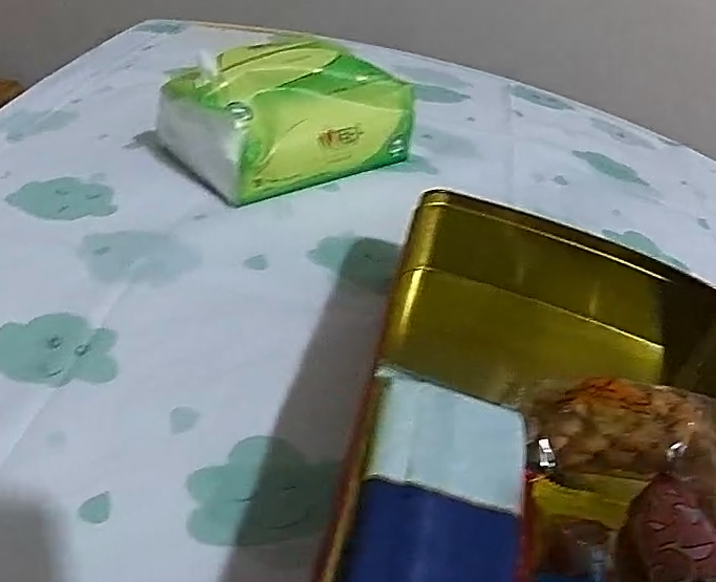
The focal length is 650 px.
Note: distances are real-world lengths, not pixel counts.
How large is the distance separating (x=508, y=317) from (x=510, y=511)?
134 millimetres

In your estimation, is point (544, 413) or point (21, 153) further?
point (21, 153)

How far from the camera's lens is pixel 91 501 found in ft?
0.67

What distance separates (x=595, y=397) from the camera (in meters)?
0.24

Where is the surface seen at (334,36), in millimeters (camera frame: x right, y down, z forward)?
(-16, -518, 1249)

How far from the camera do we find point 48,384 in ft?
0.79

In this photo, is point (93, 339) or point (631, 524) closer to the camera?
point (631, 524)

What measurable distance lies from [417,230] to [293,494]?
0.411ft

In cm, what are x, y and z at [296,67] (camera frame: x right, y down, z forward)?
(-2.8, -13.2, 36.7)

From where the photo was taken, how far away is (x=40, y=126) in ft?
1.40

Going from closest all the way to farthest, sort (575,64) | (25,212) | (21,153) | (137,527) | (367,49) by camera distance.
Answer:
(137,527), (25,212), (21,153), (367,49), (575,64)

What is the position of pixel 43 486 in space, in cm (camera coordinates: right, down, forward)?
(-11.2, 6.8, 20.4)

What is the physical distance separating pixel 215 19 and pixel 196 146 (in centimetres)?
104.6

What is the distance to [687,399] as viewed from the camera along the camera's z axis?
0.807ft

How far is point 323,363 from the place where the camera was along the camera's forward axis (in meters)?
0.27

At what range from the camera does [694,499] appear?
21.1 cm

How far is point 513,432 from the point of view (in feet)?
0.73

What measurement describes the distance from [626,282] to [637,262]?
0.01 meters

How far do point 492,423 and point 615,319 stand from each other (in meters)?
0.14

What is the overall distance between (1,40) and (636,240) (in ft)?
4.91

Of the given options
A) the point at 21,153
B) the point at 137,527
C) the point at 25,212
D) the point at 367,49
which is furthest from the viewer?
the point at 367,49

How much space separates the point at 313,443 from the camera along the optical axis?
0.24 m

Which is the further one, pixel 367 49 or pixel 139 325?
pixel 367 49
